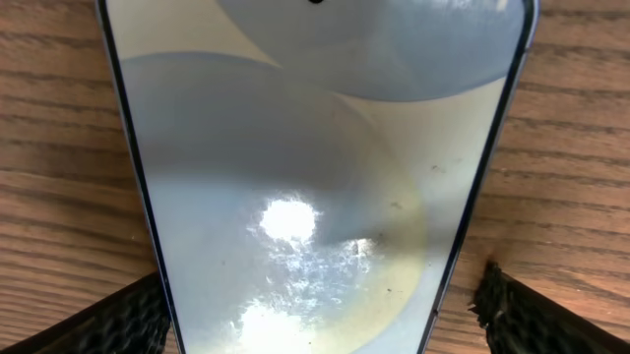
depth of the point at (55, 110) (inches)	2.8
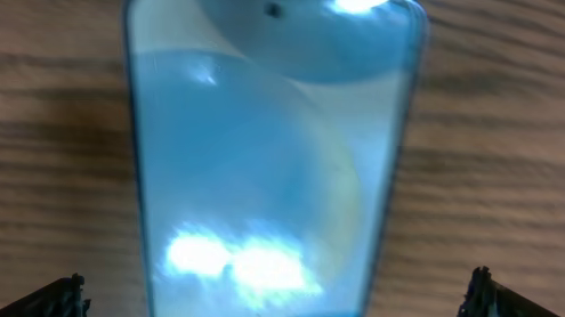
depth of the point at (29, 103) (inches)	4.1
